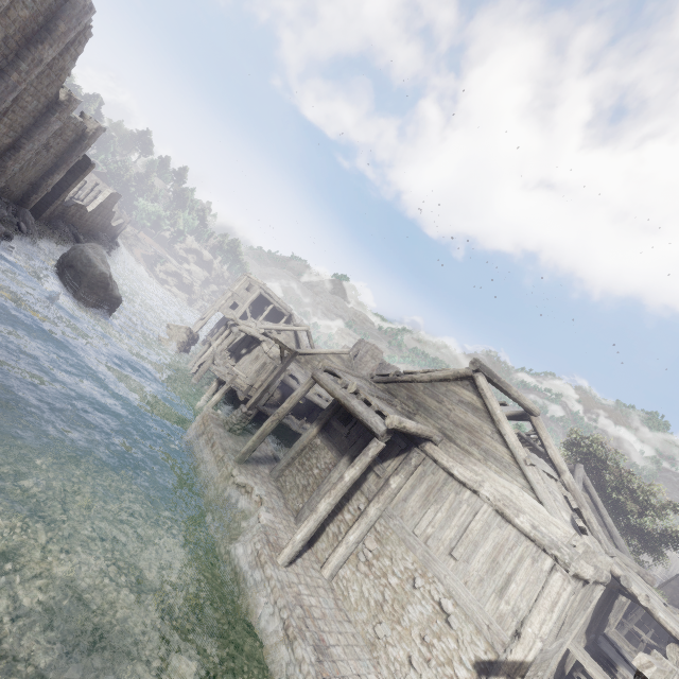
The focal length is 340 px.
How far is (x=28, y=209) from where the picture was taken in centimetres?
2733

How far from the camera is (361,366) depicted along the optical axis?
42250 millimetres

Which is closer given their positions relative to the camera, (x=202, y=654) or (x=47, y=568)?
(x=47, y=568)

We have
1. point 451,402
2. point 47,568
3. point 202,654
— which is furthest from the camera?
point 451,402

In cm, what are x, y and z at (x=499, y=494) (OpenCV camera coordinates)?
(444, 432, 944)

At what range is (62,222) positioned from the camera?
35.5 metres

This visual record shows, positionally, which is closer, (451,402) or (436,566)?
(436,566)

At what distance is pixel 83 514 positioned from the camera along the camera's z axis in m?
8.32

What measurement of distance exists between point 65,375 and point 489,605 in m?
16.3

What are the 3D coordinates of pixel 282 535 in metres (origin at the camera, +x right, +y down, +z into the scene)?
(-1.88, 6.48, 11.24)

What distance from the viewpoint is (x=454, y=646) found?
8297 mm

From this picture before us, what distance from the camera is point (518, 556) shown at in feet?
27.9

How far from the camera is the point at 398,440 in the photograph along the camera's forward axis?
12.2 m

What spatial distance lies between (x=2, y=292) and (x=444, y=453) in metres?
20.3

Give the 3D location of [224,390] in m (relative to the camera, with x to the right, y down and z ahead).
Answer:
(-6.60, 2.95, 19.47)

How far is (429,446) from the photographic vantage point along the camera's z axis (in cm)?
1148

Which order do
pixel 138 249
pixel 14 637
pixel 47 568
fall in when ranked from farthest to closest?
pixel 138 249, pixel 47 568, pixel 14 637

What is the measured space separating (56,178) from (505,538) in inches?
1482

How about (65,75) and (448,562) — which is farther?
(65,75)

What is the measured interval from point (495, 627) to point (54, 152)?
37210 millimetres

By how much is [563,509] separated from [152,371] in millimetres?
21169

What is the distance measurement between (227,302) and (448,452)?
1324 inches

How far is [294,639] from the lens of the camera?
7.72m
